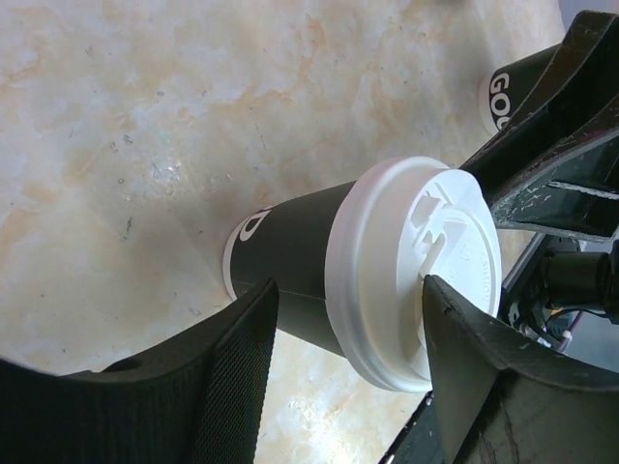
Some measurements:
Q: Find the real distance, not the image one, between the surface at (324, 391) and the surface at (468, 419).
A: 19.0 centimeters
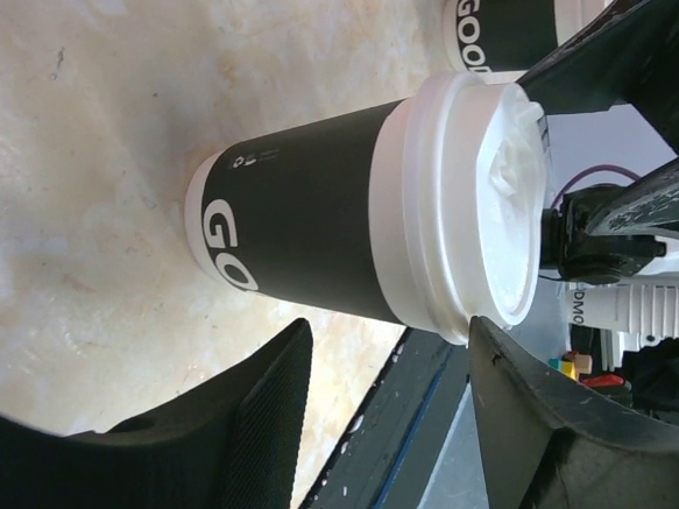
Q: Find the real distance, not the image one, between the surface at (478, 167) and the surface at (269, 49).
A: 15.4 centimeters
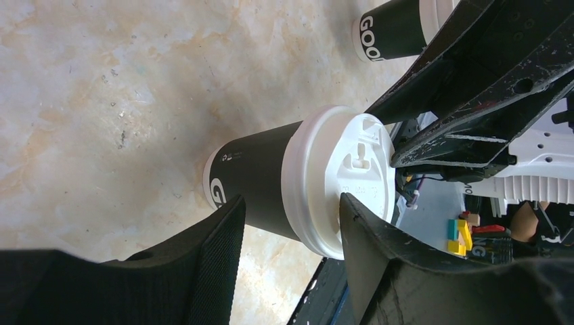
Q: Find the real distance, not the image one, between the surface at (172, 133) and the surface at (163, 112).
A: 1.6 centimeters
